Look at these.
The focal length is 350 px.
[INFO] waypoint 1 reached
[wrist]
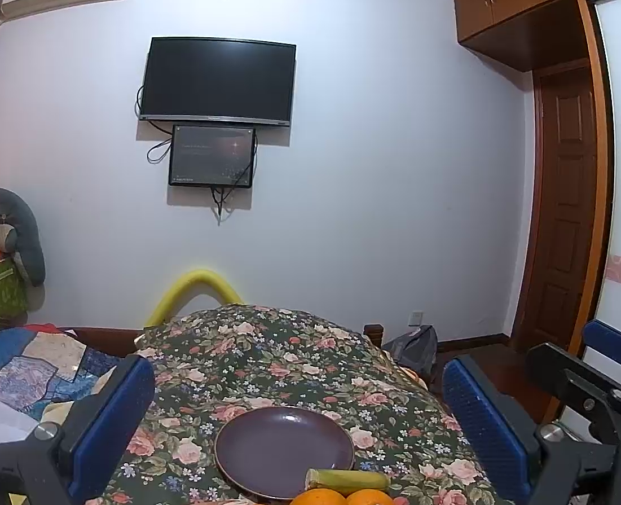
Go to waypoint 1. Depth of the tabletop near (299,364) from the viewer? 2.5 ft.
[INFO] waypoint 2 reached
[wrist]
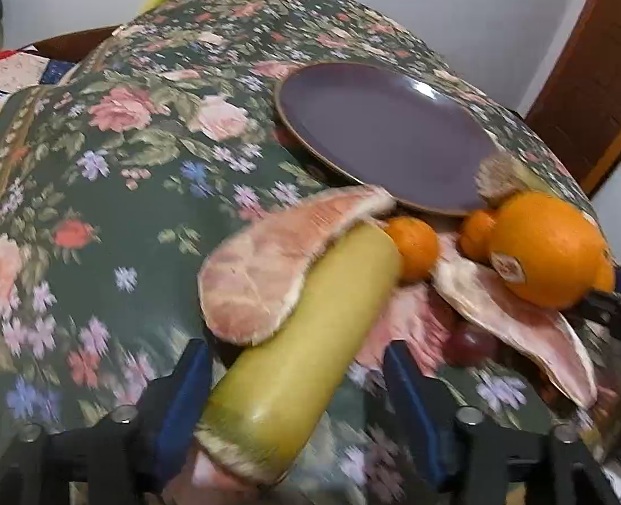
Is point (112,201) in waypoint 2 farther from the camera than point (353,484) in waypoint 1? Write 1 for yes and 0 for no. 0
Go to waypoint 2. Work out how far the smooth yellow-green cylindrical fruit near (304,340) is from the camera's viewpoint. 0.3 ft.
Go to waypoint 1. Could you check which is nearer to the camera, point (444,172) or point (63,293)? Point (63,293).
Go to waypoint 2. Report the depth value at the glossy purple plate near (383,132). 0.9 ft.
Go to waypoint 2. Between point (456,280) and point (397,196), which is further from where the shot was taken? Point (397,196).
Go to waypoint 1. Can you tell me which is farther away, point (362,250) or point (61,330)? Point (362,250).
